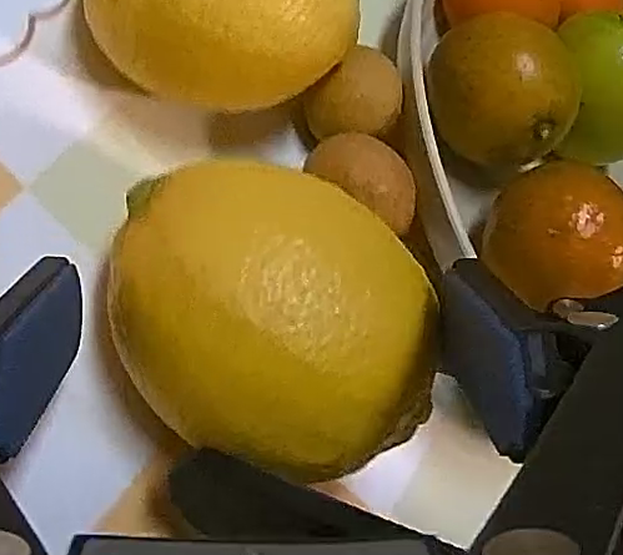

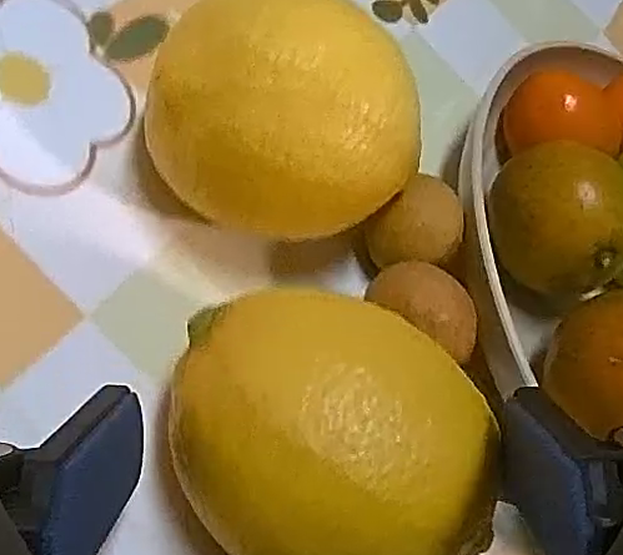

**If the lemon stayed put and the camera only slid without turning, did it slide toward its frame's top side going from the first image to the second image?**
yes

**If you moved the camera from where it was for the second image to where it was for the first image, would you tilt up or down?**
down

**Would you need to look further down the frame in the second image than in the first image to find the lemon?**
yes

